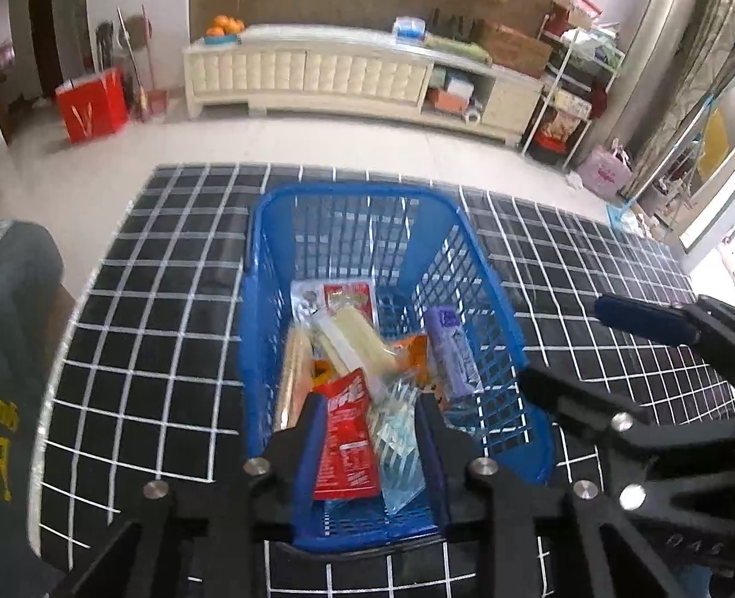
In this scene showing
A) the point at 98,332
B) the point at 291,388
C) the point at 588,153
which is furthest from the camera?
the point at 588,153

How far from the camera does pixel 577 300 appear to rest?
0.429 m

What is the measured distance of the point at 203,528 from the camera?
0.199 feet

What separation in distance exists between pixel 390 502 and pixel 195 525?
0.168 metres

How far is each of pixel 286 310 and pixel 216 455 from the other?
156 millimetres

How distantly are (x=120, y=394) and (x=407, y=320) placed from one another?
309 mm

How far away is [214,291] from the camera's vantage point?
343mm

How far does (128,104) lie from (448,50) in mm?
1680

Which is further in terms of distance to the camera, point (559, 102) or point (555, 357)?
point (559, 102)

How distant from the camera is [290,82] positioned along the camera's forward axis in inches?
51.30

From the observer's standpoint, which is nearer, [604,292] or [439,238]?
[439,238]

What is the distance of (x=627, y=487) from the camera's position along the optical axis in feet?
0.196

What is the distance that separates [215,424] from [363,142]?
1.365m

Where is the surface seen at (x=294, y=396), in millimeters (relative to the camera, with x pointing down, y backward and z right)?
(64, -216, -49)

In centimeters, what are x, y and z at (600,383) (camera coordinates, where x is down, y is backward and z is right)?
(10.5, -35.3, 30.0)

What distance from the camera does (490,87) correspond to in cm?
135.3

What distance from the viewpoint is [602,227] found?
56.3 cm

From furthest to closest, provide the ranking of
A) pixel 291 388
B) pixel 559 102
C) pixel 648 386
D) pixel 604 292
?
1. pixel 559 102
2. pixel 604 292
3. pixel 648 386
4. pixel 291 388

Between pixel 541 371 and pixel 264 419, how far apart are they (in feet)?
0.464

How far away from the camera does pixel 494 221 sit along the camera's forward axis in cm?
49.1

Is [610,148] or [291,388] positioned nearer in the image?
[291,388]

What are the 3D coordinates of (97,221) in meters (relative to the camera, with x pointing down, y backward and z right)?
(-0.294, -0.928, -0.982)

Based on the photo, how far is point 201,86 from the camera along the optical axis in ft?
4.061
